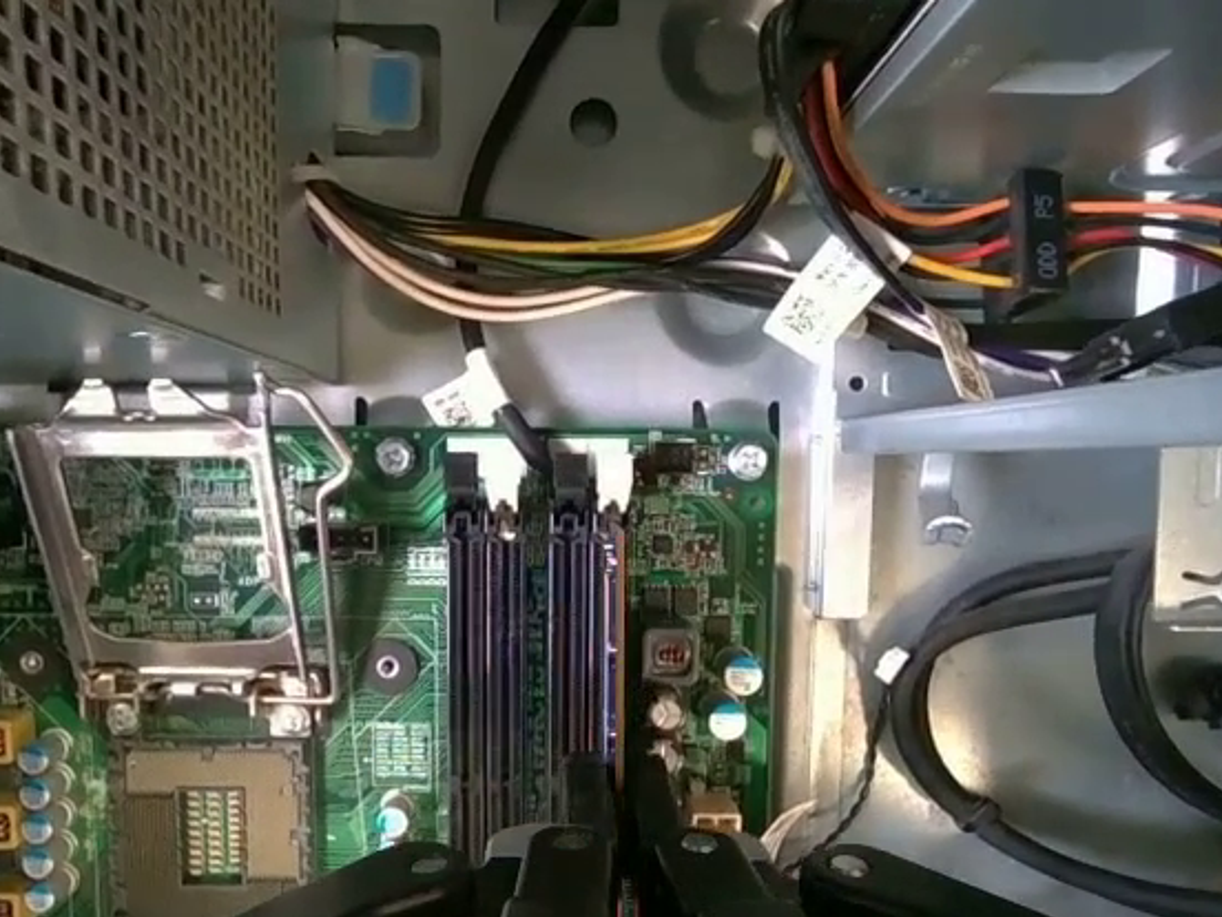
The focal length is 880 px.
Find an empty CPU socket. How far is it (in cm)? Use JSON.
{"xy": [198, 820], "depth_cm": 18.5}
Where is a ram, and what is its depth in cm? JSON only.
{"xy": [614, 630], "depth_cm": 16.1}
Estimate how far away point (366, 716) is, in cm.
18.4
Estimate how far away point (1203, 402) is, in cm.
8.0
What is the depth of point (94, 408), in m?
0.15
